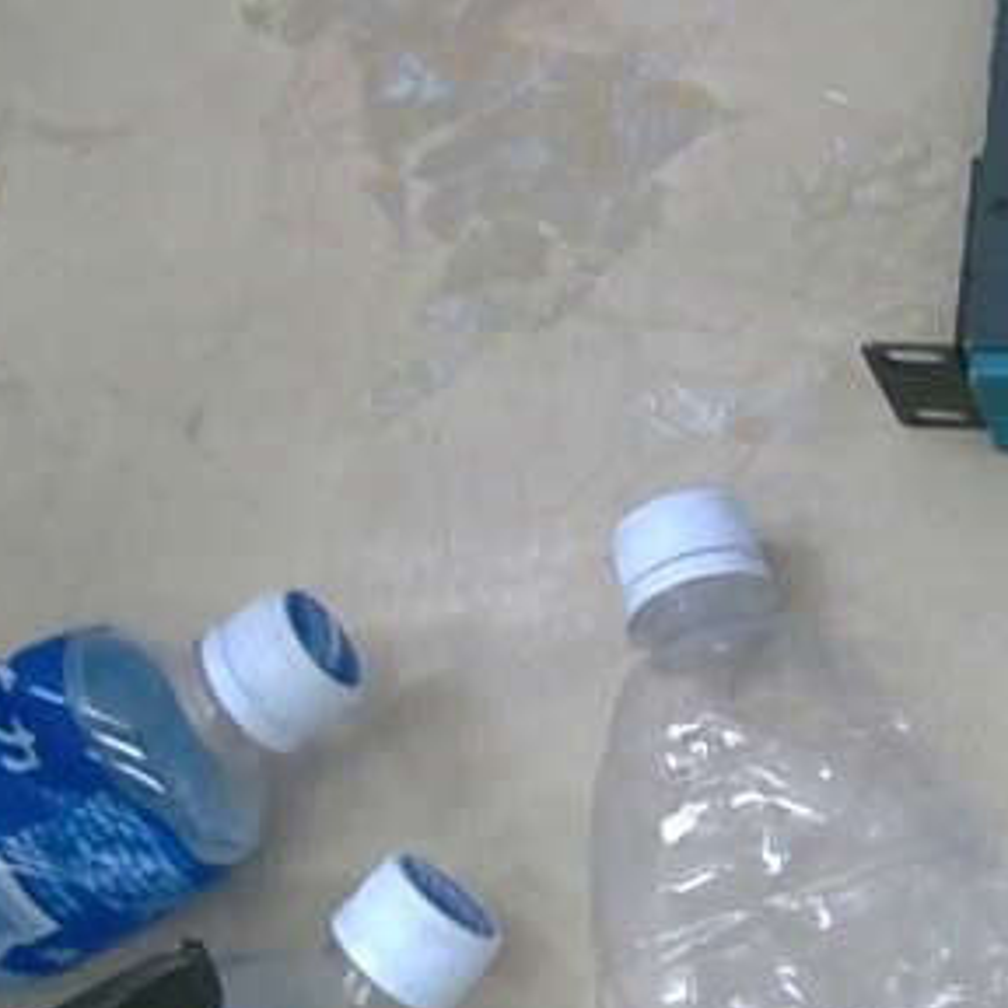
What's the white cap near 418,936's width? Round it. 1 inch
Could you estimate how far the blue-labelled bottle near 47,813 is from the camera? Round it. 12 inches
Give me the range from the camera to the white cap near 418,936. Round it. 12 inches
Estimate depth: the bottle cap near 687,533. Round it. 12 inches
